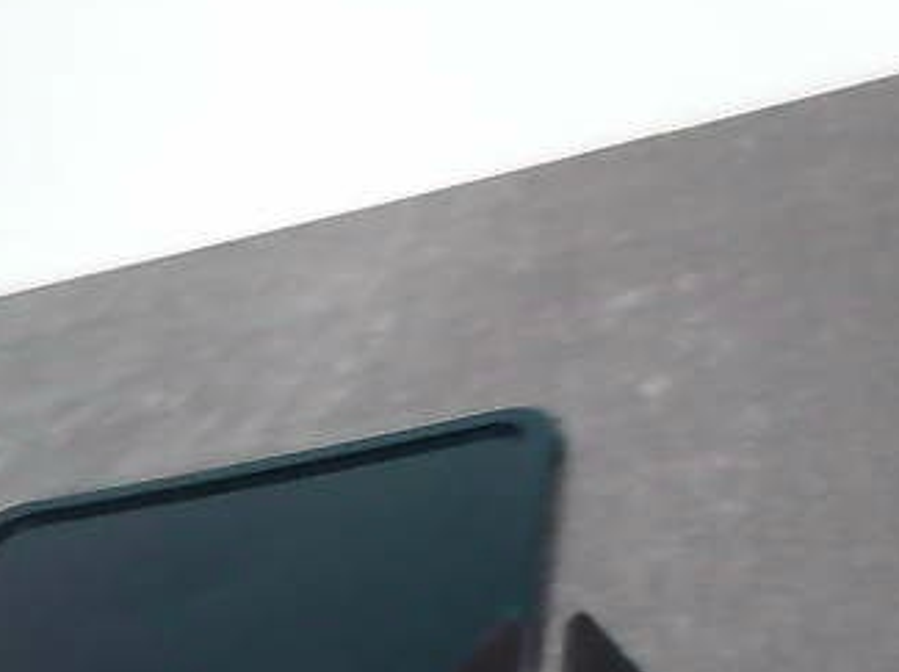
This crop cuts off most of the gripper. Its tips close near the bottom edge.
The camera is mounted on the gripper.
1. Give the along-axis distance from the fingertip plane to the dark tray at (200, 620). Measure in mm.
282 mm.
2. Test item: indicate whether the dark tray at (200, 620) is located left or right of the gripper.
Left.
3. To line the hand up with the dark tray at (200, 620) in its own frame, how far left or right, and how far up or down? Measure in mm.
Left: 122 mm and down: 179 mm.
